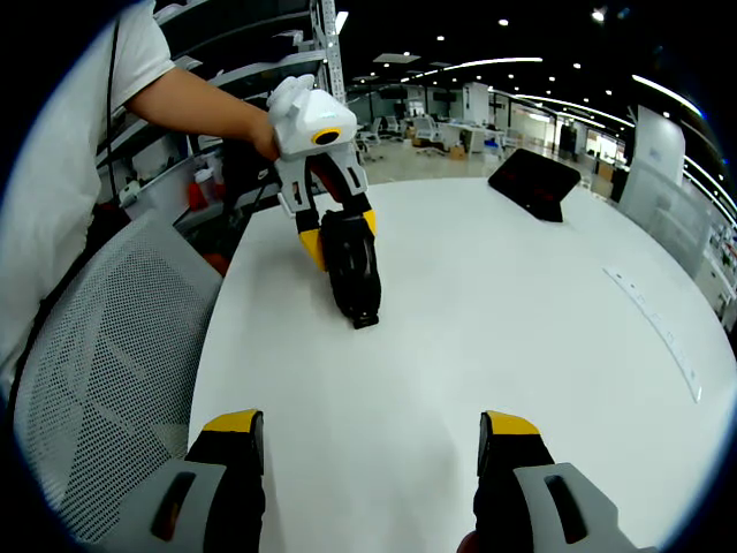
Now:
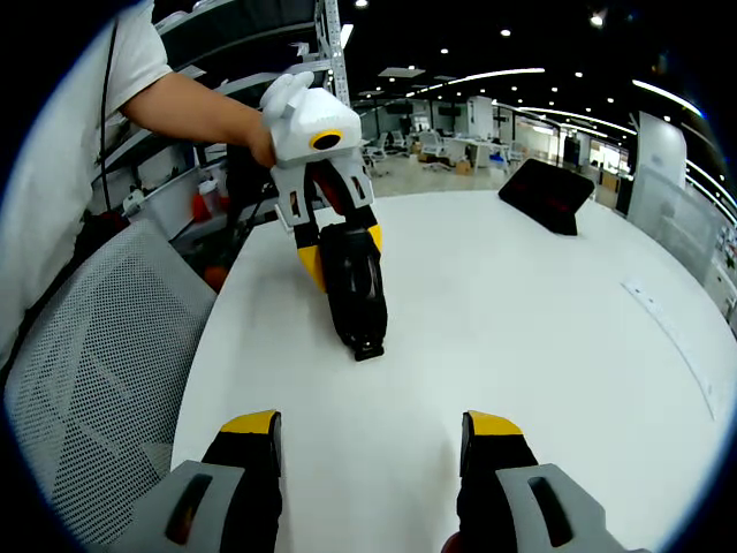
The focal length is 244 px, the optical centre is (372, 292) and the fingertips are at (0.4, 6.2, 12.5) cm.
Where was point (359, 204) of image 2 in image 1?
[355, 192]
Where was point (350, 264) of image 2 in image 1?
[349, 245]
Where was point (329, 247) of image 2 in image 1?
[332, 231]
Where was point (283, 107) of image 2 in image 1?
[288, 107]
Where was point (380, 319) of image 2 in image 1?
[375, 292]
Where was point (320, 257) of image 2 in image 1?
[321, 240]
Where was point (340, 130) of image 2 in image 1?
[339, 128]
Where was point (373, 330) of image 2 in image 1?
[370, 302]
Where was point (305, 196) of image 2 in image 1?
[306, 185]
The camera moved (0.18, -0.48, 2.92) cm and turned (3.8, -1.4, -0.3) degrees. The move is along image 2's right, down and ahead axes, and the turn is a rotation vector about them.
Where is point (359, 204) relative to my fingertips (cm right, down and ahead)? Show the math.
Same point in image 1: (355, 192)
Lens distortion: small
Corrected for the turn = (355, 192) rotated by (-3.8, 1.4, 0.3) degrees = (362, 210)
Parallax in y = 210 - 204 = 6 px, too small to triangulate
Depth by eye ~ 23.5 cm
Right of the camera ~ -1.3 cm
Down from the camera ~ -8.8 cm
Offset = (right, down, depth) - fingertips = (-1.3, -8.8, 23.5) - (0.4, 6.2, 12.5) = (-1.7, -15.0, 11.0) cm
Between the fingers? no
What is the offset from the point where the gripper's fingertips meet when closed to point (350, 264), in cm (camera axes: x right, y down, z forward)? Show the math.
Same point in image 1: (349, 245)
Lens distortion: small
Corrected for the turn = (349, 245) rotated by (-3.8, 1.4, 0.3) degrees = (355, 262)
Parallax in x = 355 - 350 = 5 px, too small to triangulate
Depth by eye ~ 19.0 cm
Right of the camera = (x - centre x) * depth / focal length = (350 - 372) * 19.0 / 244 = -1.7 cm
Down from the camera = (y - centre y) * depth / focal length = (264 - 292) * 19.0 / 244 = -2.2 cm
Offset = (right, down, depth) - fingertips = (-1.7, -2.2, 19.0) - (0.4, 6.2, 12.5) = (-2.1, -8.4, 6.5) cm
Between the fingers? no
